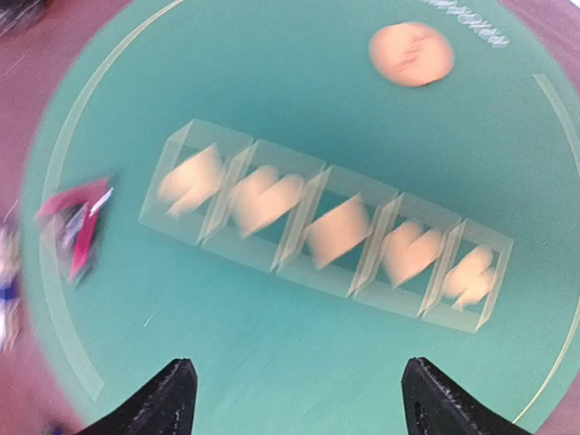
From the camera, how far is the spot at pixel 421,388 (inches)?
3 in
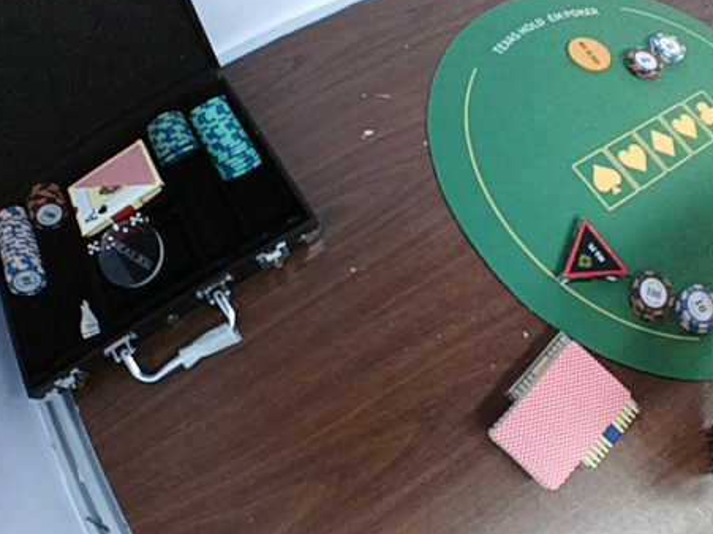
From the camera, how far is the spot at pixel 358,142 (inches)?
20 in
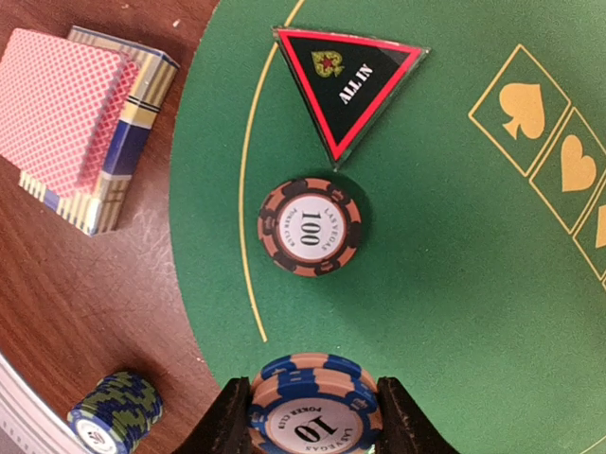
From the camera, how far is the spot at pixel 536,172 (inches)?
5 in
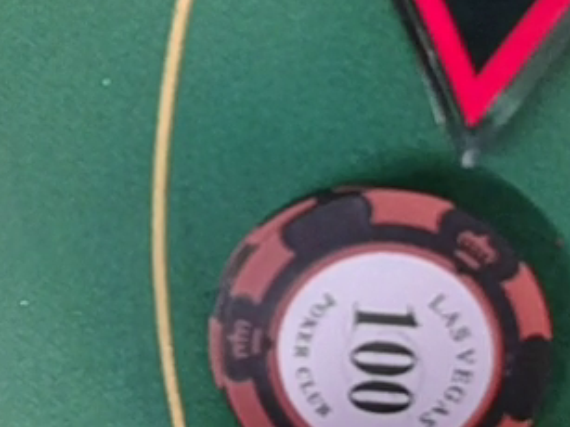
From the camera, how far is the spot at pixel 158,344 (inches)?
3 in
